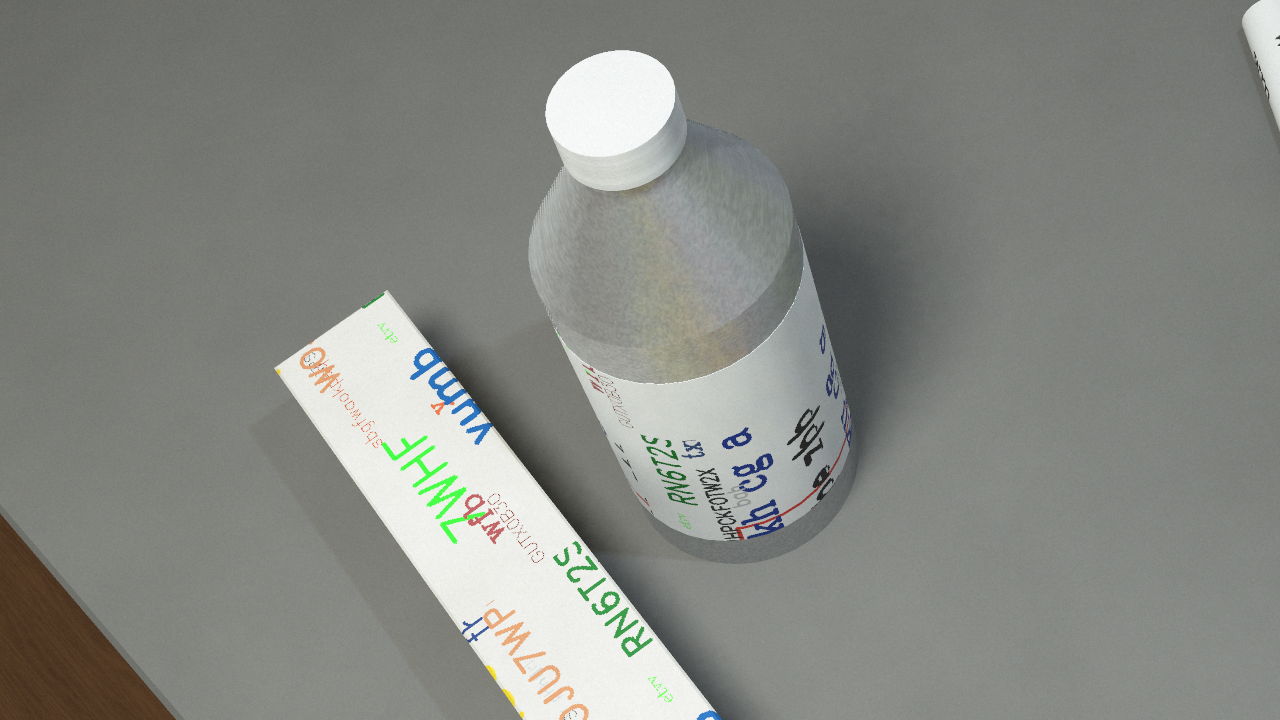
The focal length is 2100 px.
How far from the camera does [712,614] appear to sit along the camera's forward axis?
58.8 cm

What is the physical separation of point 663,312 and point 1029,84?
217 mm

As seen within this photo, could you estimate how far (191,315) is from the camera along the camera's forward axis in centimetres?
68.5

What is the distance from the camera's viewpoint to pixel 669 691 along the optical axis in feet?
1.737

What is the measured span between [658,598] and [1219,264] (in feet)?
0.623

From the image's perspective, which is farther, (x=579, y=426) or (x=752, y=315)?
(x=579, y=426)

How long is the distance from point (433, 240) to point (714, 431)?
0.594 ft

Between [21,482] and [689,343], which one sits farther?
[21,482]

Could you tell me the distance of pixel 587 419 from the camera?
63.0cm

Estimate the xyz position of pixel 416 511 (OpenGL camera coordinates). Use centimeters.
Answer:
(-6.1, -4.1, -57.4)

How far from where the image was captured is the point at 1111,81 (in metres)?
0.652

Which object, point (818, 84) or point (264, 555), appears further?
point (818, 84)

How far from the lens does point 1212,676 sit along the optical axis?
546 millimetres

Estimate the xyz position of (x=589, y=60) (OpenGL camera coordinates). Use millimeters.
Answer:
(-12, 68, -478)

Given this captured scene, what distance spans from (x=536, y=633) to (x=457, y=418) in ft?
0.237

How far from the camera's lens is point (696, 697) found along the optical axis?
527 millimetres

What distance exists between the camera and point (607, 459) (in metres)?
0.622
